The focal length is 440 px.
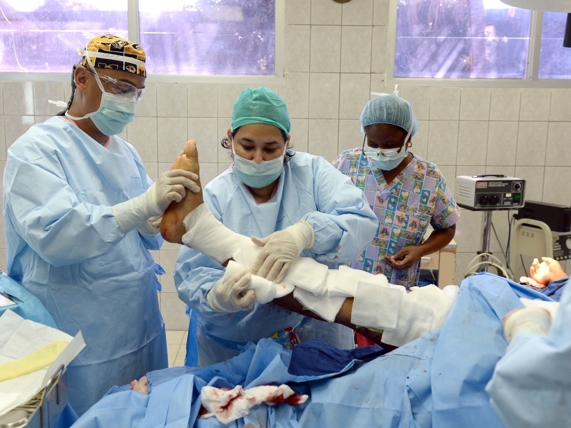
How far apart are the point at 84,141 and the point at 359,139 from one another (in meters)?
2.03

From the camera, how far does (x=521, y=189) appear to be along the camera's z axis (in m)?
2.53

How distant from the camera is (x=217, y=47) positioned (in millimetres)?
2963

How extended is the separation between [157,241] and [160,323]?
0.29 metres

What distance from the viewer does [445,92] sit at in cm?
295

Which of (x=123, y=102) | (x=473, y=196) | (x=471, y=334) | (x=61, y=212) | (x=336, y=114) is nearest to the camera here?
(x=471, y=334)

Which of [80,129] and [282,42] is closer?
[80,129]

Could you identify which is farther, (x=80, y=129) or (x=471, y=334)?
(x=80, y=129)

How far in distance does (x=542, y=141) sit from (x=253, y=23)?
2093 mm

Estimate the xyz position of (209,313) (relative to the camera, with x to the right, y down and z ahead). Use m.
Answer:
(-0.21, 0.27, 1.19)

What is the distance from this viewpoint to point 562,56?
3.05 m

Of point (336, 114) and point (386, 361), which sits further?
point (336, 114)

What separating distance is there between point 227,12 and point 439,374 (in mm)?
2720

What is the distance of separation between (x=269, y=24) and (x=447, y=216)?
180 centimetres

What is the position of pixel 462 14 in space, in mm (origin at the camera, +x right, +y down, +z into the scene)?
(1177, -1330, 2981)

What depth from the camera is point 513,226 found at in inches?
115

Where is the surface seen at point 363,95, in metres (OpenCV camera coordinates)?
(0.51, -0.78, 2.92)

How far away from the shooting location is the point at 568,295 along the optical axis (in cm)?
57

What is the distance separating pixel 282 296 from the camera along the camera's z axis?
3.85 ft

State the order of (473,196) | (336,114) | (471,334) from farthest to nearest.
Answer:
(336,114) > (473,196) > (471,334)

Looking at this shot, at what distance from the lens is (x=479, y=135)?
118 inches

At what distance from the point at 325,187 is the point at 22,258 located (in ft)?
3.04

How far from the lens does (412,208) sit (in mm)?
1911
